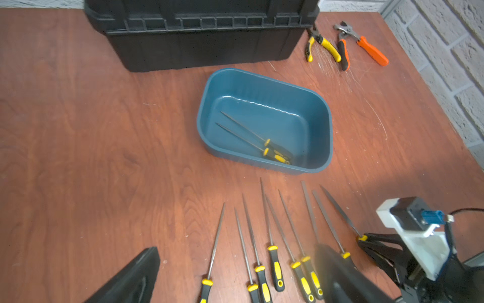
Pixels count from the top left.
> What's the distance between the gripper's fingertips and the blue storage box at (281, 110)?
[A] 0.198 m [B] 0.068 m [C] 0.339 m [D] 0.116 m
C
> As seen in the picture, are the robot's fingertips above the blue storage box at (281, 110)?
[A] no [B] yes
A
